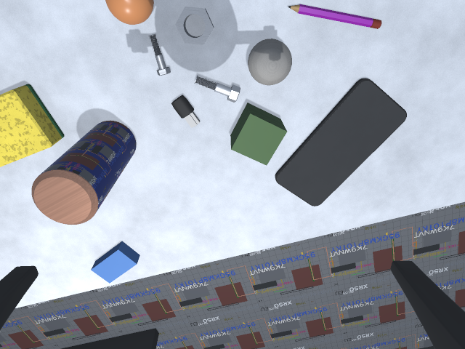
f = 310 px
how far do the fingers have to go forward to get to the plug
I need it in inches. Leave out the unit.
10.5

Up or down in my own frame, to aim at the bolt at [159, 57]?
up

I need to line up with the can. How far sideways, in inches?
left by 4.5

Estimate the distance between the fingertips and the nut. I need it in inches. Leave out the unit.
10.7

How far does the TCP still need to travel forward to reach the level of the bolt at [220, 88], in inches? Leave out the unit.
10.5

